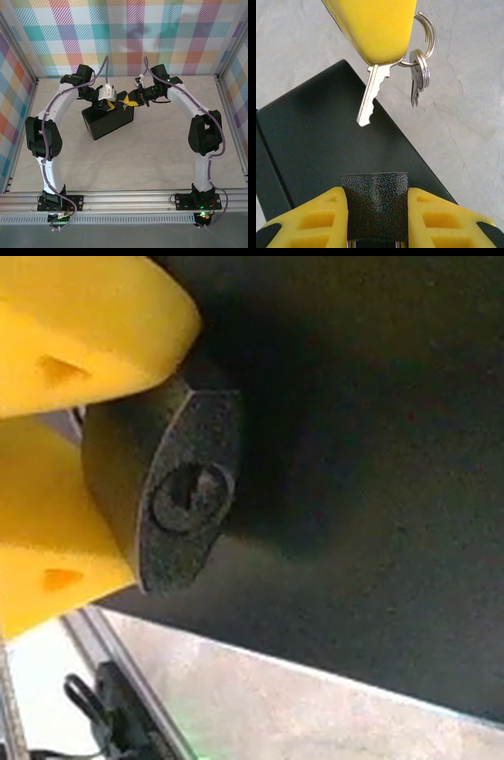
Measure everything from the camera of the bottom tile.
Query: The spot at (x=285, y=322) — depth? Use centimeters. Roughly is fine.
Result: 14 cm.
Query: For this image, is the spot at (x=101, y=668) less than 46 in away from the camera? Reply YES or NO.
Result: YES.
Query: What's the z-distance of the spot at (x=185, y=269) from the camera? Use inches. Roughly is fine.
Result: 6 in.
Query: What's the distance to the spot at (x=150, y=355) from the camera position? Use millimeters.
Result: 126 mm.
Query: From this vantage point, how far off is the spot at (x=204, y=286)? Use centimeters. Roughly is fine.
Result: 14 cm.
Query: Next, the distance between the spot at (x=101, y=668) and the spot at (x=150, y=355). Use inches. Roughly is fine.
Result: 21 in.
